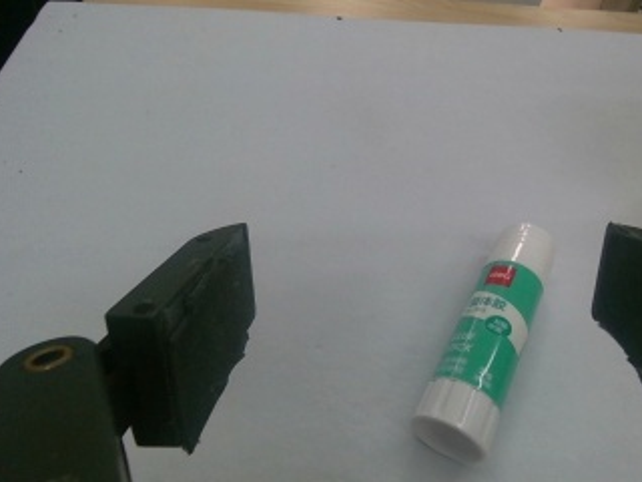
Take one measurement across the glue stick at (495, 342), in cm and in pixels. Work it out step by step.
Physical size ≈ 2.2 cm
Endpoints: (456, 328), (518, 351)
Size in the image = sqrt((518 - 456)^2 + (351 - 328)^2) = 66 px
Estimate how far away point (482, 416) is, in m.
0.130
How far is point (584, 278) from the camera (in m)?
0.203
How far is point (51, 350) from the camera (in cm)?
6.4
